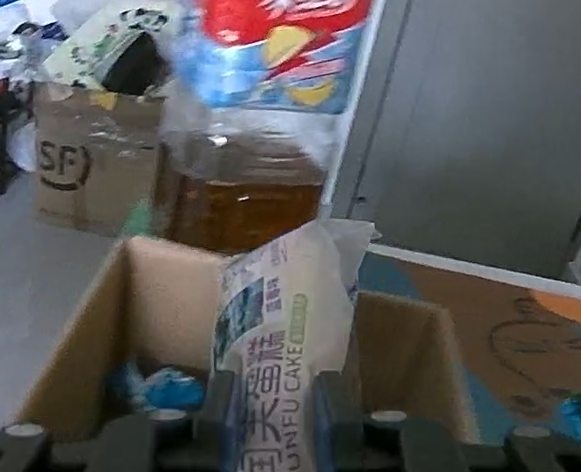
**Question:** Say whether the large oil bottle at (266, 110) is located less than 0.9 m from the camera that shot this.
**Answer:** Yes

**Question:** Give me the depth of the white Runfu Cake packet at (283, 348). (in m)
**Answer:** The camera is 0.153 m from the white Runfu Cake packet at (283, 348).

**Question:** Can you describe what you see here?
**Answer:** A white cake packet is in front of an open cardboard box, with a container of amber liquid, a red and blue bag and another cardboard box behind it.

**Question:** How far away from the viewer does the blue snack at (156, 387) sit? (in m)
**Answer:** 0.299 m.

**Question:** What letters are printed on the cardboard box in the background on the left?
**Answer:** It has the letters SF printed in dark ink.

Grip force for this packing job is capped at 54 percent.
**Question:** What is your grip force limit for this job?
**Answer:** 54 percent

**Question:** What's the depth of the open cardboard box at (77, 348) in this frame? (in m)
**Answer:** I'd estimate 0.242 m.

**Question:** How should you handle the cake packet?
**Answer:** Hold it gently so the soft cake inside doesn't get crushed.

